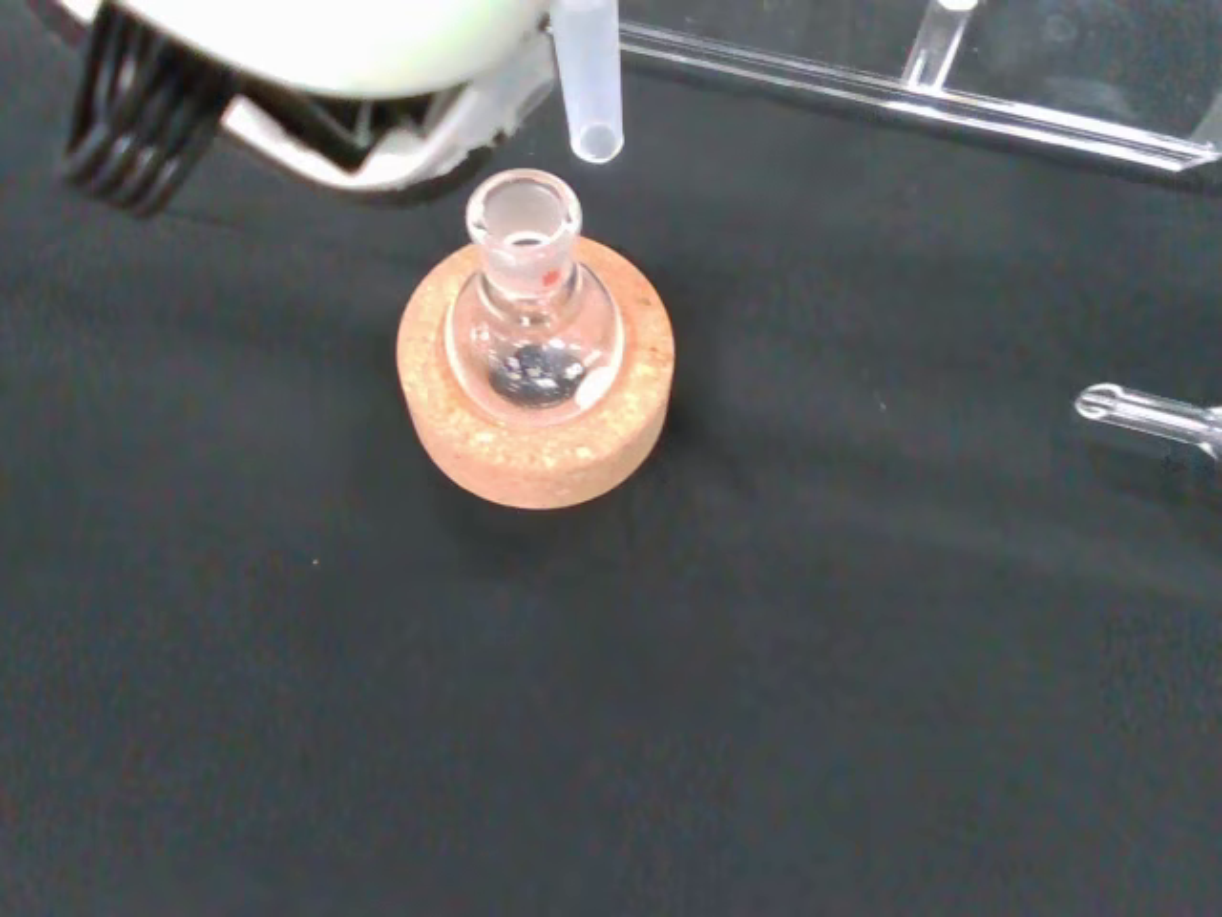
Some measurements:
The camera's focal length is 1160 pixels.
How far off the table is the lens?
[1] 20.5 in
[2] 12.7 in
2
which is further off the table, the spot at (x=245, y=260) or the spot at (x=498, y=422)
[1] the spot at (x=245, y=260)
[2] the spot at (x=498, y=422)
2
